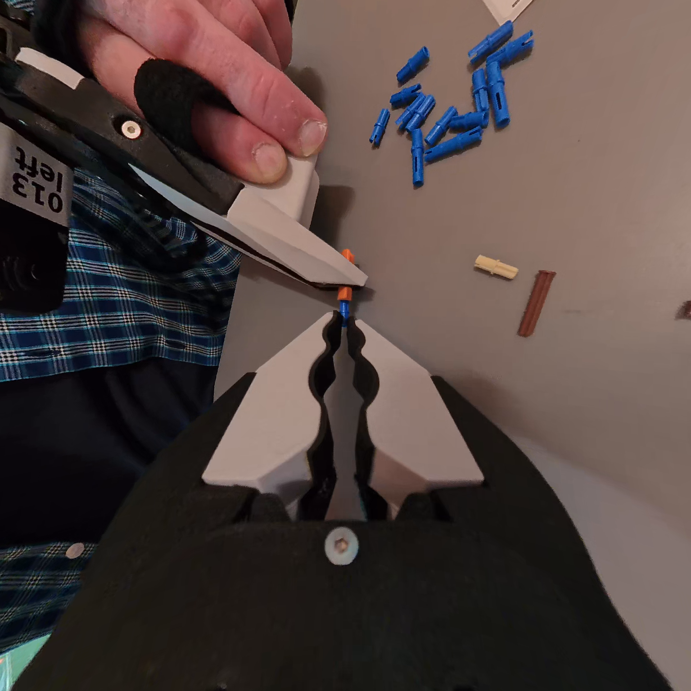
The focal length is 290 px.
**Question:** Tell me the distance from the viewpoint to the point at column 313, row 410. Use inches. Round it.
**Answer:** That's 3 inches.

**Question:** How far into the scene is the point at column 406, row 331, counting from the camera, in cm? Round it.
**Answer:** 15 centimeters or so.

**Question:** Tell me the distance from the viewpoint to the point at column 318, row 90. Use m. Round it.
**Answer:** 0.18 meters or so.

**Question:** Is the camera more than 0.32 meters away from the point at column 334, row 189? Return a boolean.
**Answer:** False

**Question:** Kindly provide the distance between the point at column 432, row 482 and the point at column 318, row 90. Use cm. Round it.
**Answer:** It's about 22 centimeters.

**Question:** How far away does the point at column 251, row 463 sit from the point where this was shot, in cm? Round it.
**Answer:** Estimated at 7 centimeters.

